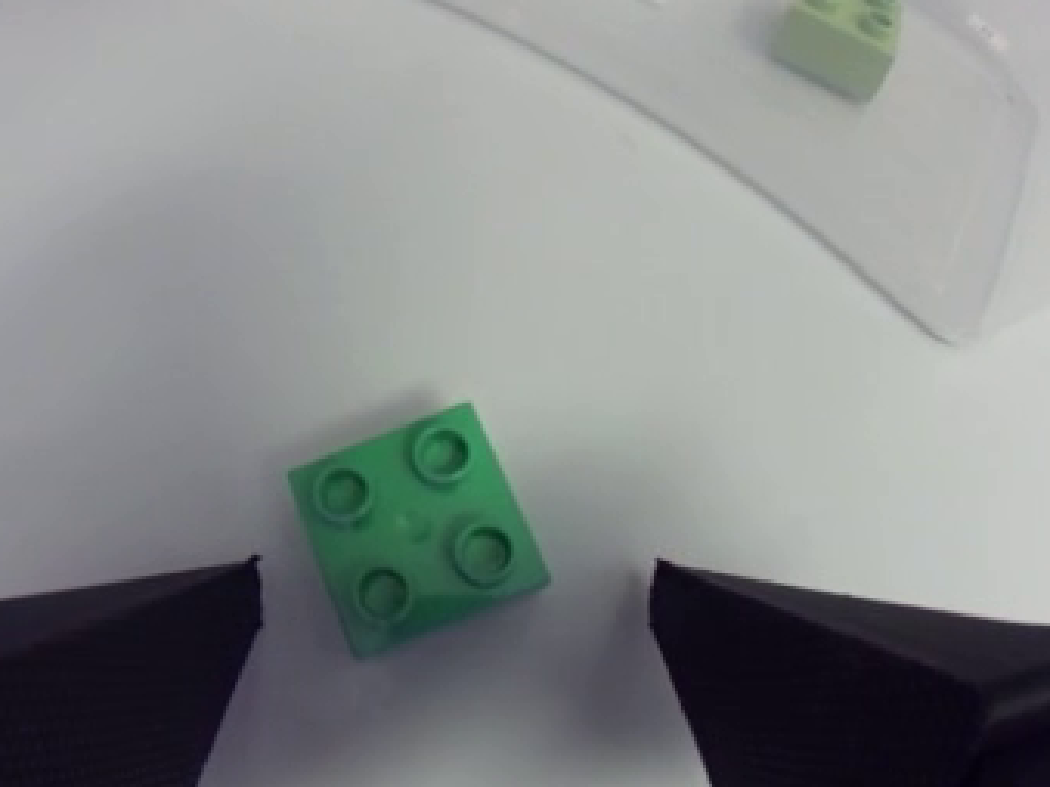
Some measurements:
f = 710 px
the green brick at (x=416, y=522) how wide about 1.2 in
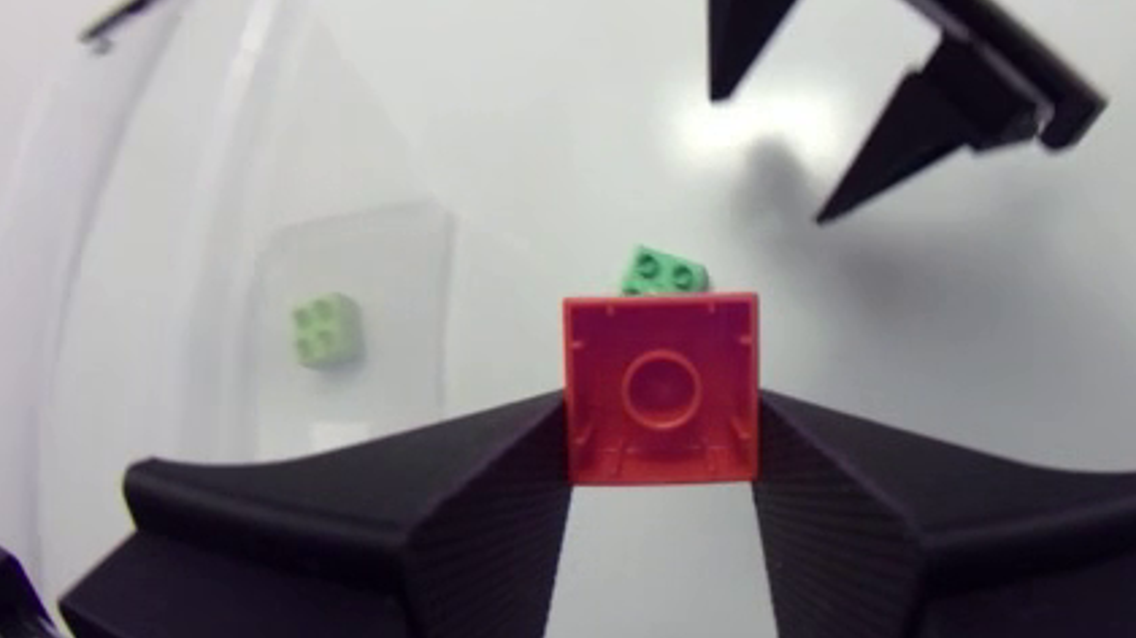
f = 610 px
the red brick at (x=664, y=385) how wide about 1.3 in
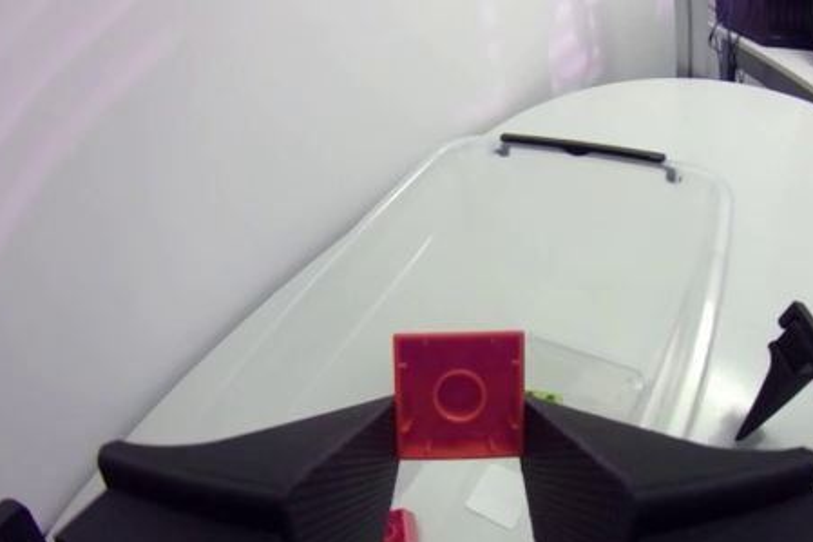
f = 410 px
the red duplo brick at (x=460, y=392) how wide about 1.3 in
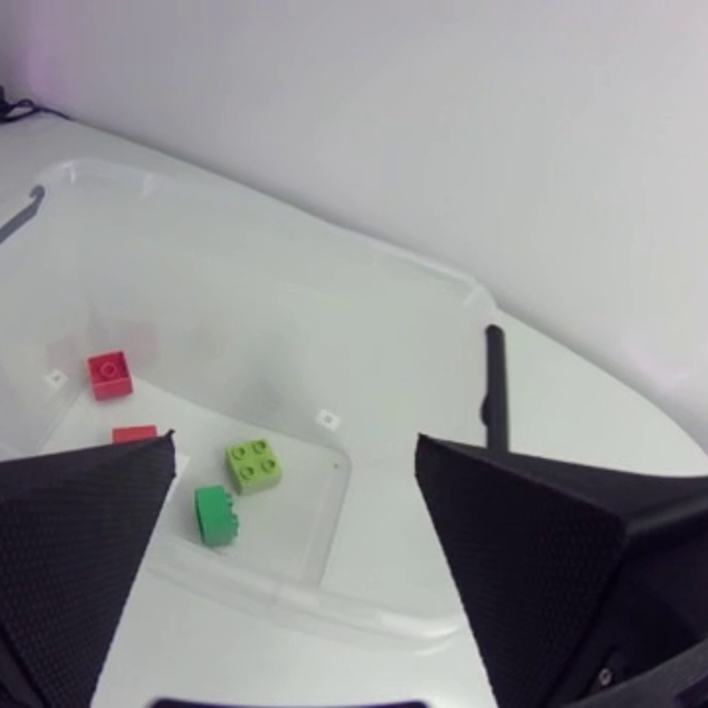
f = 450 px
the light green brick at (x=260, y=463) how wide about 1.3 in
